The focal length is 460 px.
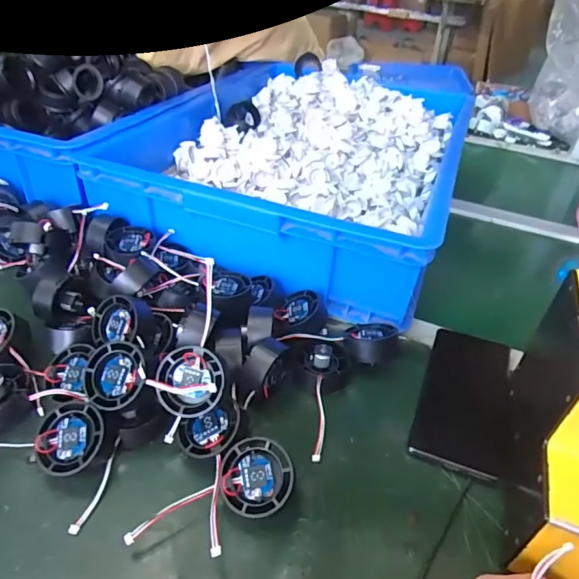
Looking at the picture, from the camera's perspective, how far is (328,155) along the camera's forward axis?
71.6 centimetres

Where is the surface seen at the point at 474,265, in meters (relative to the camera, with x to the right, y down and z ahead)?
(0.577, -0.074, 1.434)

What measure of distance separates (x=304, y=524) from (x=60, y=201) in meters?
0.510

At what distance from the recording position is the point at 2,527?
32.0 centimetres

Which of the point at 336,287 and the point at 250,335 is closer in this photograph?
the point at 250,335

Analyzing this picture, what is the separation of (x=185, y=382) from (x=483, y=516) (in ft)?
0.812

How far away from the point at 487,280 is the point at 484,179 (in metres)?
0.391

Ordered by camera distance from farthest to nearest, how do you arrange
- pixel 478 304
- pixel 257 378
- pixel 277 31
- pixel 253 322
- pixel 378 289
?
pixel 478 304, pixel 277 31, pixel 378 289, pixel 253 322, pixel 257 378

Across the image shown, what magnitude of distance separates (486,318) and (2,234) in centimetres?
135.6

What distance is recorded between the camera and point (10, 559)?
0.303m

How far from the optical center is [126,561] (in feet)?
1.029

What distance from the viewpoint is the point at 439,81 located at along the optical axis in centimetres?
133.1

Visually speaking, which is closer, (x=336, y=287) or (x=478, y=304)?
(x=336, y=287)

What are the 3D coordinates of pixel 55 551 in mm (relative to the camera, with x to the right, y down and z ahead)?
(-157, 176, 310)

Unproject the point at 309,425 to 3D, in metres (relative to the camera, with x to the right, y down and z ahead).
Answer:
(0.017, 0.119, 0.402)

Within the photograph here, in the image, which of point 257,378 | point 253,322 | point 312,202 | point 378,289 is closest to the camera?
point 257,378

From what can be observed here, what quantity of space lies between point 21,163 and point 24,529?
0.442 metres

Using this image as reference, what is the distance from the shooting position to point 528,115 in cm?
110.2

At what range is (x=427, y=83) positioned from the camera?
1333 millimetres

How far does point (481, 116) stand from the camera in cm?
106.7

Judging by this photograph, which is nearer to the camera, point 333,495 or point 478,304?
point 333,495

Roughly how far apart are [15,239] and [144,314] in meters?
0.215

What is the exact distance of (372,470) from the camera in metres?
0.372
